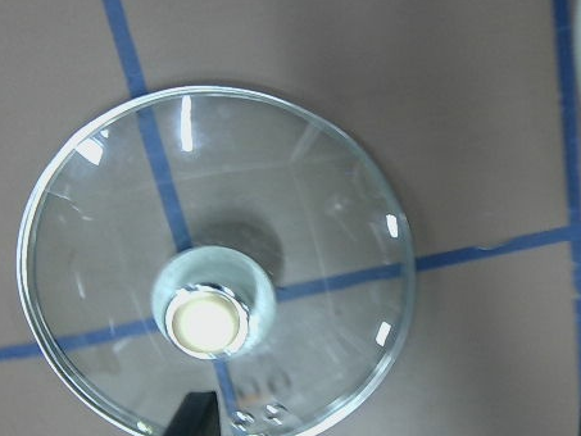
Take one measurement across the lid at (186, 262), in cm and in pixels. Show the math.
True size: about 23.7 cm
Edge pixels: (21, 233), (412, 303)
Apparent size = sqrt((412 - 21)^2 + (303 - 233)^2) = 397 px
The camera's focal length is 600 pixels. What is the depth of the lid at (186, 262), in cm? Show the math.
Depth = focal length * true size / apparent size = 600 * 23.7 / 397 = 35.8 cm
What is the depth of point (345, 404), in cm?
39.7
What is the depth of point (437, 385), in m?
0.404
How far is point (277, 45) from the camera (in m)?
0.327
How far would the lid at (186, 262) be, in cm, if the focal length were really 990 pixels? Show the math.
Depth = focal length * true size / apparent size = 990 * 23.7 / 397 = 59.1 cm
